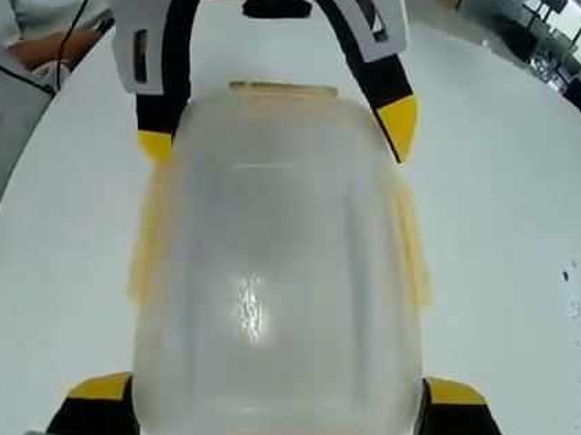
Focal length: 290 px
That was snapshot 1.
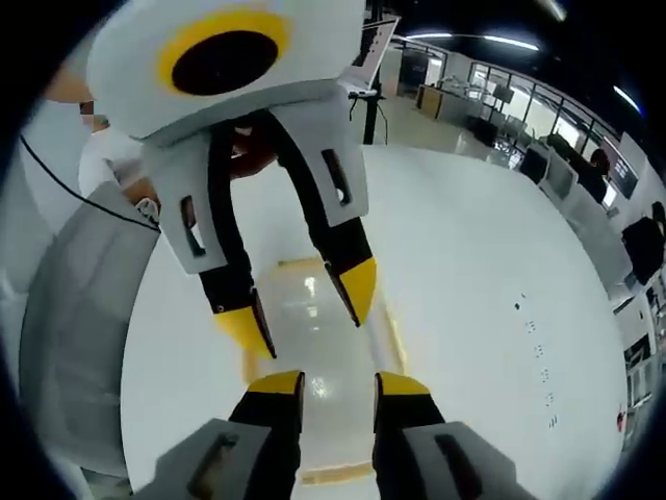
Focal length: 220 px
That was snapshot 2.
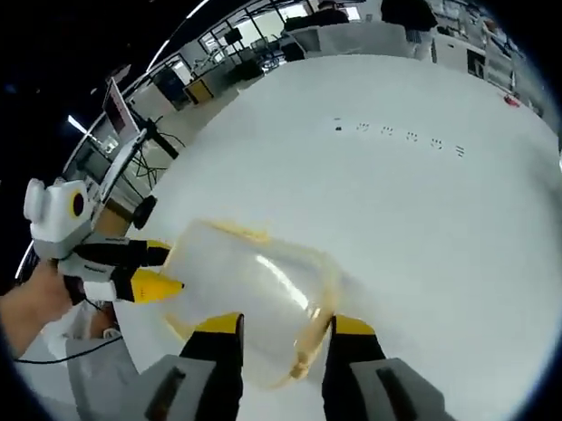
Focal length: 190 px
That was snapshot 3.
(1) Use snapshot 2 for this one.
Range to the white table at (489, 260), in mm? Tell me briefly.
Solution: Along the camera's viewing axis, the white table at (489, 260) is 302 mm out.
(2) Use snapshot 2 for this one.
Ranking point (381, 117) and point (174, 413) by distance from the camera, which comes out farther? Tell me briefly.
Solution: Between point (381, 117) and point (174, 413), the object deeper in the scene is point (381, 117).
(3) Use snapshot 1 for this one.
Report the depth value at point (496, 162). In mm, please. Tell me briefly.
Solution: Point (496, 162) has a depth from the camera of 264 mm.
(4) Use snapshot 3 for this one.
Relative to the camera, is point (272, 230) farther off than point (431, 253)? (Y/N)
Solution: Y
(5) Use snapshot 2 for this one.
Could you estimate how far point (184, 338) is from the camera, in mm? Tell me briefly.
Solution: From where the picture was taken, point (184, 338) is about 213 mm away.
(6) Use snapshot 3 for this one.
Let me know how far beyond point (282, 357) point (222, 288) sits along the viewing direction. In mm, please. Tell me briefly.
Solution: The range offset of point (222, 288) beyond point (282, 357) is 71 mm.
